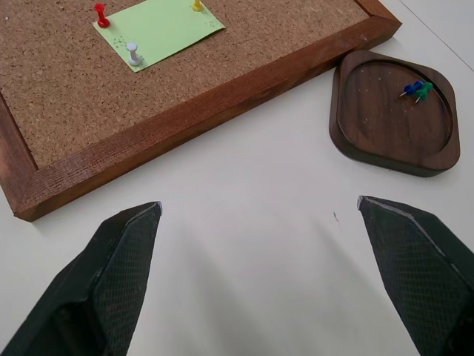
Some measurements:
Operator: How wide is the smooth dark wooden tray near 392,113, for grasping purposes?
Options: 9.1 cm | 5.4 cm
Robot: 9.1 cm
